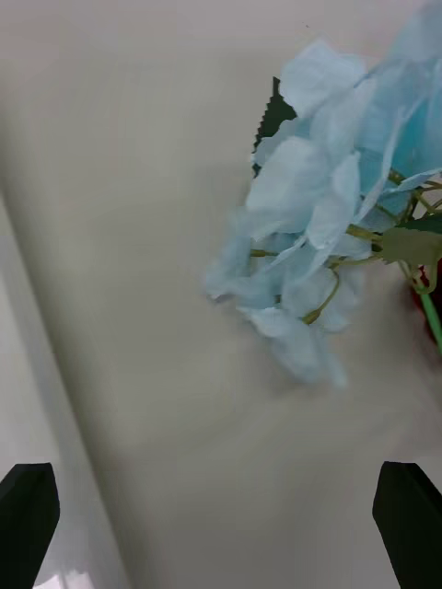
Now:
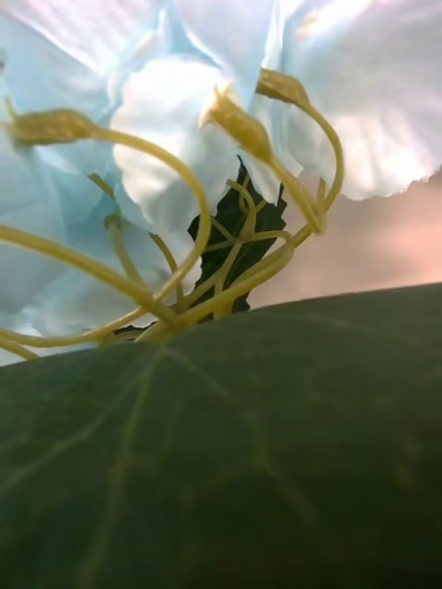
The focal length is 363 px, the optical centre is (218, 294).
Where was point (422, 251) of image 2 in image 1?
out of view
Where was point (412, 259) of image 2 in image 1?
out of view
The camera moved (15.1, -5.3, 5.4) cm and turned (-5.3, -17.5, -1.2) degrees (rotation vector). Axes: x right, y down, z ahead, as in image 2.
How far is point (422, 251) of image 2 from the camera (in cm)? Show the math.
Same point in image 1: out of view, so can't triangulate
Depth by eye: about 12.2 cm
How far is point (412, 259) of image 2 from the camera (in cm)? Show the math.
Same point in image 1: out of view, so can't triangulate
Depth by eye: about 12.2 cm
